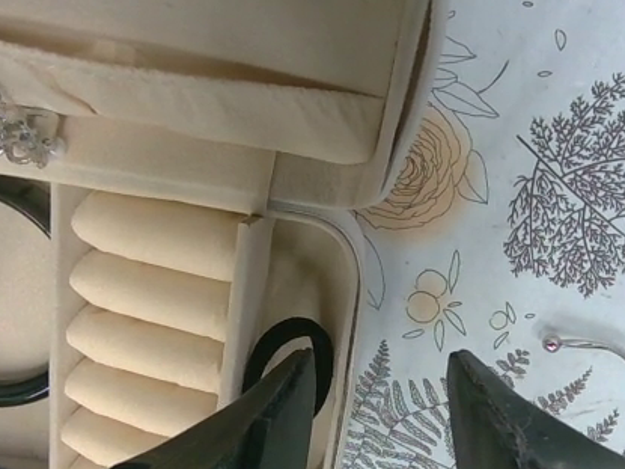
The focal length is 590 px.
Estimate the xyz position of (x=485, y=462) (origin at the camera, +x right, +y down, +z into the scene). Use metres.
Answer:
(0.029, 0.038, 0.093)

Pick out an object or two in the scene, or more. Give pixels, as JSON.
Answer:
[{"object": "black ring", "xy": [323, 356]}, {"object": "thin silvery hoop", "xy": [598, 352]}]

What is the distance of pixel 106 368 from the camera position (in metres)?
0.171

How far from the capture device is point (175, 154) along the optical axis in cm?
15.4

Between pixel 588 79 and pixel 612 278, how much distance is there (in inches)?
2.34

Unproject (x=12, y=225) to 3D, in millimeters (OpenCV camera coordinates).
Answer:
(-88, -2, 187)

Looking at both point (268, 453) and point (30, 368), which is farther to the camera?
point (30, 368)

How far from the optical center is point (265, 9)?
10.6 cm

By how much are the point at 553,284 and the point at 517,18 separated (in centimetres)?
7.7

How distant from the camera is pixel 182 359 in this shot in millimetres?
165

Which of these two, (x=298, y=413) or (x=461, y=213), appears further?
(x=461, y=213)

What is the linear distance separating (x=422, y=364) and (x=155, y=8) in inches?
4.93

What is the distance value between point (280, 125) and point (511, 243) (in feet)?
0.264

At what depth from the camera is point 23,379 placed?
0.196 m

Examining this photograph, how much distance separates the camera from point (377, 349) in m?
0.185

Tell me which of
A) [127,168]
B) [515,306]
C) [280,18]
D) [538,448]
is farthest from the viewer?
[515,306]

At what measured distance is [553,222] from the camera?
0.559 feet

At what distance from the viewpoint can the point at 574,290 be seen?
0.173 metres
